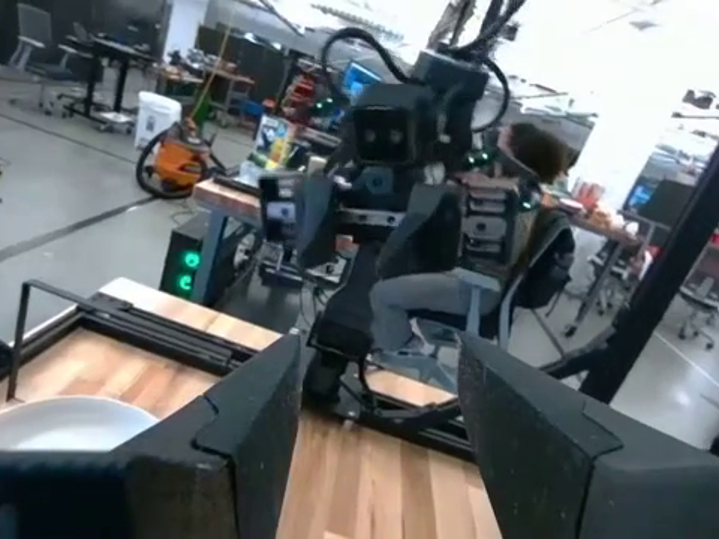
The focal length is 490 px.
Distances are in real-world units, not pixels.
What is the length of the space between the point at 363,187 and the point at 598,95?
5.237 meters

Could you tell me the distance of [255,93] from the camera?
16.564 ft

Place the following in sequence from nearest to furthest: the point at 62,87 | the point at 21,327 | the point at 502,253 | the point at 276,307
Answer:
the point at 502,253
the point at 21,327
the point at 276,307
the point at 62,87

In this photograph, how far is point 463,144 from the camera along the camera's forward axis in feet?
1.261

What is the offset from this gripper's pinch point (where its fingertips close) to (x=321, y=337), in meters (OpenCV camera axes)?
(-0.060, 0.075, 0.568)

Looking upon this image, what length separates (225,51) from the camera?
4997 millimetres

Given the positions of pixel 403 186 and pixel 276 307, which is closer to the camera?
pixel 403 186

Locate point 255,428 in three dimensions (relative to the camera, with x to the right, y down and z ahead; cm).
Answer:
(-1.4, 2.1, 6.4)

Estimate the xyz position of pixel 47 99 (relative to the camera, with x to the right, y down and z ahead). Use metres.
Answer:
(-3.616, -1.970, 5.442)

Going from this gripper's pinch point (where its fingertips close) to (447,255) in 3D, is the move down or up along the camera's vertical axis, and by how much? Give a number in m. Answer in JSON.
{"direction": "up", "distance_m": 0.029}

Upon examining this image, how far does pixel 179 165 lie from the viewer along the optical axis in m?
4.496

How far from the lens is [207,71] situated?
16.393 ft

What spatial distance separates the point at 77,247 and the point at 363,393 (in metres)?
2.783

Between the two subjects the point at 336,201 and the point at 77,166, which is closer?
the point at 336,201

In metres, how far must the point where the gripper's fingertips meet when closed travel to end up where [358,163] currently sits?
0.274

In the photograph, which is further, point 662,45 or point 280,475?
point 662,45

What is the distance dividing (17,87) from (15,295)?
14.261ft

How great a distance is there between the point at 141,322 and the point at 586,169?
16.398 ft

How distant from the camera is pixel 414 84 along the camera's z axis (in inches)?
14.01

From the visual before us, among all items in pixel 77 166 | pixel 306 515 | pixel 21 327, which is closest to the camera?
pixel 21 327

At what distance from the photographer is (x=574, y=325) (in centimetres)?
429.4

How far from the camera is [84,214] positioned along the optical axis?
336.7 cm

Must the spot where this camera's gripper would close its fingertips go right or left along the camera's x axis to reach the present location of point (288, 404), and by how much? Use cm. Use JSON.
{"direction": "left", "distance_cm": 1.9}

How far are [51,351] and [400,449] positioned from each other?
497 mm

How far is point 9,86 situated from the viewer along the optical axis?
17.250 ft

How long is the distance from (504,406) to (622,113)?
215.32 inches

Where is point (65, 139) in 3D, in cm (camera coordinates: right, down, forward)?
(-302.8, -133.4, 484.6)
